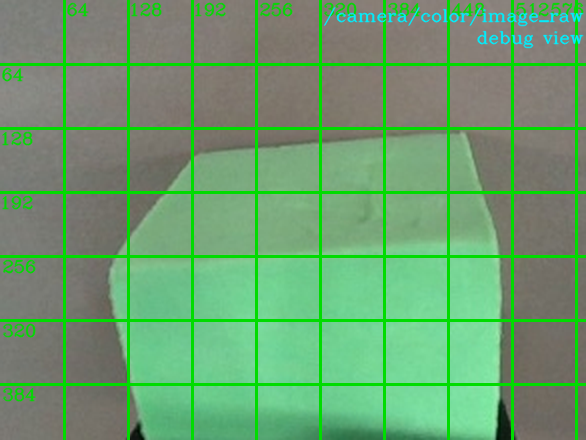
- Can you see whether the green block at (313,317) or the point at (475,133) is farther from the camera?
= point at (475,133)
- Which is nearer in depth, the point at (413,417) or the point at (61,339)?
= point at (413,417)
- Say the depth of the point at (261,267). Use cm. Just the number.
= 11.4
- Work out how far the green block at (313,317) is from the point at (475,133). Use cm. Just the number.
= 6.5
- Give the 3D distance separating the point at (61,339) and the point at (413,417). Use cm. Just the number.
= 11.5
